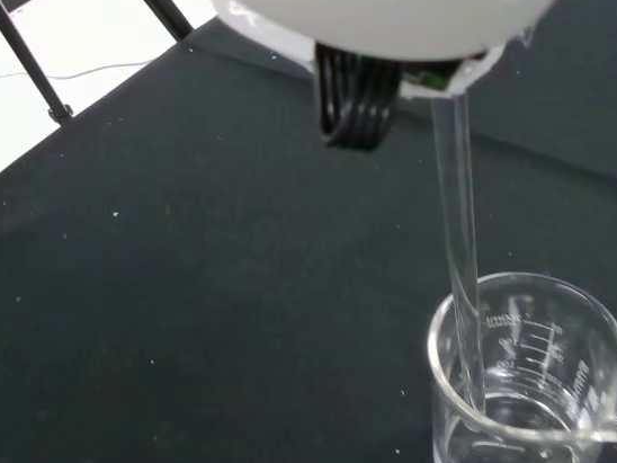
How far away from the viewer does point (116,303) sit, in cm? 40
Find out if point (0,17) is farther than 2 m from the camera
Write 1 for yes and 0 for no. 0
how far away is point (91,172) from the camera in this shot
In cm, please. 48
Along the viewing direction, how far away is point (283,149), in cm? 48
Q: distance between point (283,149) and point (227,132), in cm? 5
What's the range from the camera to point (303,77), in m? 0.53
